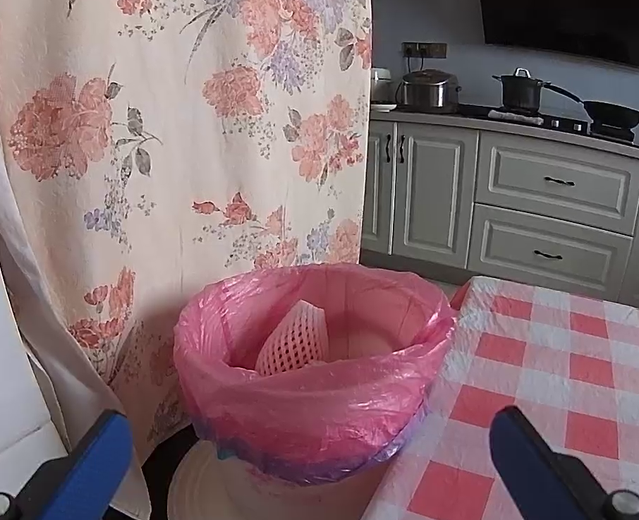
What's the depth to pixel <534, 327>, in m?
Approximately 0.508 m
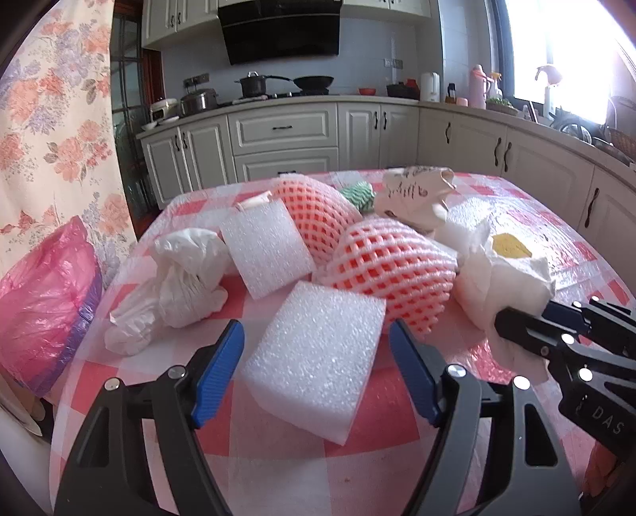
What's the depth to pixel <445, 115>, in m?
Approximately 1.085 m
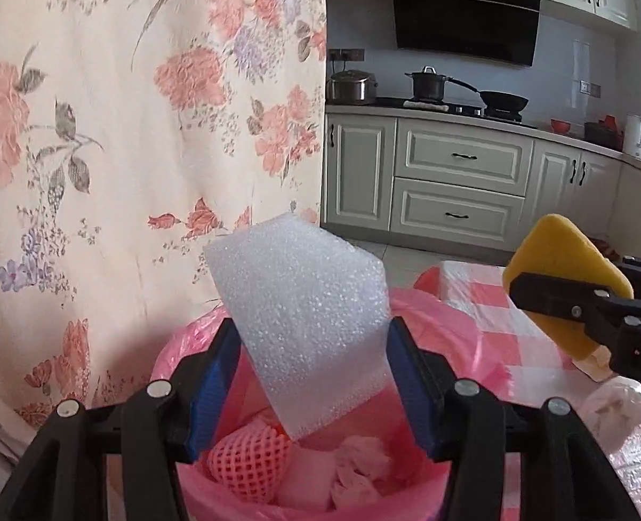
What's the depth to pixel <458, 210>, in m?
Approximately 1.645 m
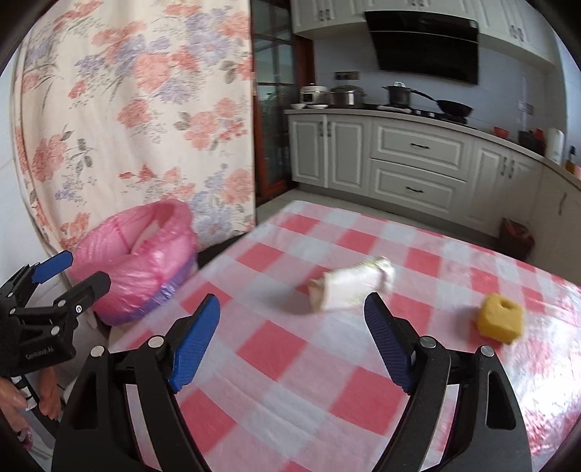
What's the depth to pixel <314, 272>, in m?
Approximately 0.307 m
